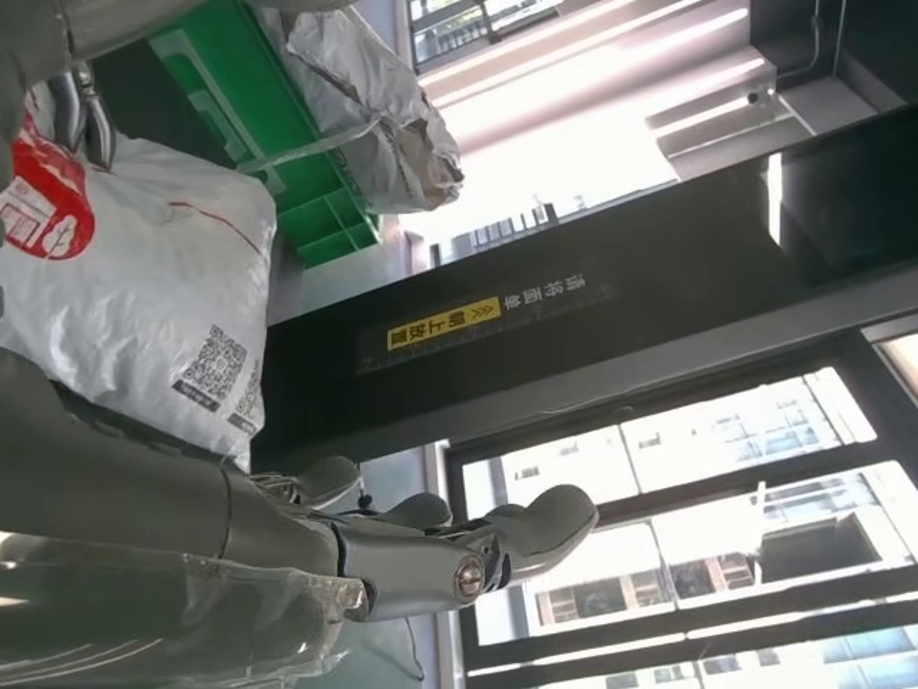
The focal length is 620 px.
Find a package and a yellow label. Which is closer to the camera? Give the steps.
Package: at (357, 82), depth: about 54.1 cm
Yellow label: at (479, 312), depth: about 46.5 cm
Compare the depths: 46.5 < 54.1
Closer to the camera: yellow label
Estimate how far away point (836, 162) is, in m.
0.417
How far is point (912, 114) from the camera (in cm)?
41.7
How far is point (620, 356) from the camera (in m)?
0.394
